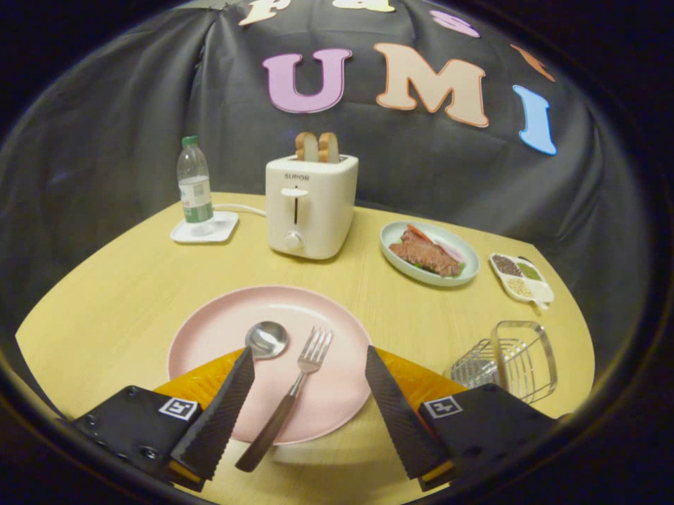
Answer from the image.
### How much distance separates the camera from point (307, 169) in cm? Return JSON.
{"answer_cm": 30.5}

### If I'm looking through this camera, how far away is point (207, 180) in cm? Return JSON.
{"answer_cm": 38.2}

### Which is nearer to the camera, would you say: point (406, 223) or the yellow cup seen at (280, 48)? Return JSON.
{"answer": null}

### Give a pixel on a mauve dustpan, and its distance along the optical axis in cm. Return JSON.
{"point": null, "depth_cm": null}

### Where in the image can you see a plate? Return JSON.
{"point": [212, 330]}

